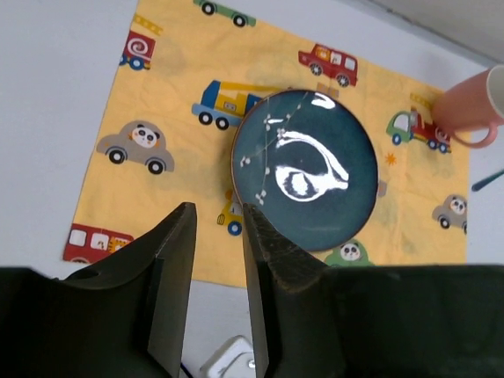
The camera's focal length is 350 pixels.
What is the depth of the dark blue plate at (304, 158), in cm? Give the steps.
Physical size ≈ 21.0 cm
Edge pixels: (245, 117), (369, 214)
Size in pixels = √((369 − 245)² + (214 − 117)²) = 157 px
Distance = focal length × physical size / size in pixels = 350 × 21.0 / 157 = 46.8 cm
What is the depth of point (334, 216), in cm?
45.3
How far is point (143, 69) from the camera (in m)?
0.426
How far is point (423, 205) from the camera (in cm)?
51.8
